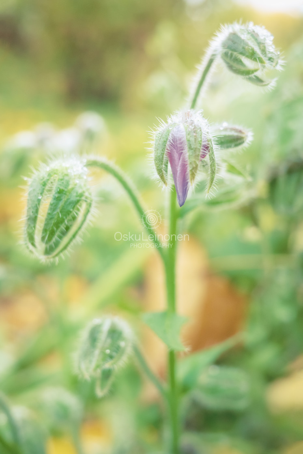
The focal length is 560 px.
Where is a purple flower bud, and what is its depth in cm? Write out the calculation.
Location: (183, 150)
Opposite edges: (180, 206), (185, 110)
Size in the image = √((185 - 180)² + (206 - 110)²) = 96 px
Actual size ≈ 1.5 cm
Distance from the camera = focal length · actual size / size in the image = 560 · 1.5 / 96 = 8.8 cm
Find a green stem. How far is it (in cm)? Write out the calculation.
Location: (130, 192)
Opposite edges: (101, 157), (163, 256)
Size in the image = √((163 - 101)² + (256 - 157)²) = 117 px
Actual size ≈ 2.1 cm
Distance from the camera = focal length · actual size / size in the image = 560 · 2.1 / 117 = 10.1 cm
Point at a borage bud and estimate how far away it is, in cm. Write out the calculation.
Location: (56, 208)
Opposite edges: (41, 260), (72, 158)
Size in the image = √((72 - 41)² + (260 - 158)²) = 107 px
Actual size ≈ 1.9 cm
Distance from the camera = focal length · actual size / size in the image = 560 · 1.9 / 107 = 9.9 cm
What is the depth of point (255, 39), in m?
0.098
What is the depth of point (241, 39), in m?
0.099
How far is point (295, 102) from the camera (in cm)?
13.2
